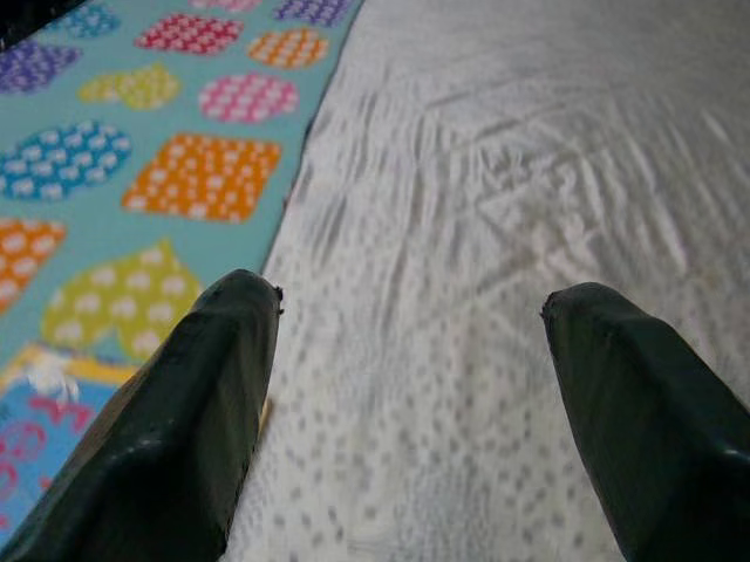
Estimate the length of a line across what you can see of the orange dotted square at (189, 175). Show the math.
Physical size ~ 13.0 cm
Edge pixels: (141, 171), (265, 183)
Apparent size = sqrt((265 - 141)**2 + (183 - 171)**2) = 125 px
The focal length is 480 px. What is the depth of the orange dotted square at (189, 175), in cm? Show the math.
Depth = focal length * physical size / apparent size = 480 * 13.0 / 125 = 49.9 cm
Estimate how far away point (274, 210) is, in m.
0.470
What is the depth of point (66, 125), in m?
0.542
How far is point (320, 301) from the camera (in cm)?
40.1
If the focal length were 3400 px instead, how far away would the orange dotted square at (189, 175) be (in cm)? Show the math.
Depth = focal length * physical size / apparent size = 3400 * 13.0 / 125 = 353.6 cm
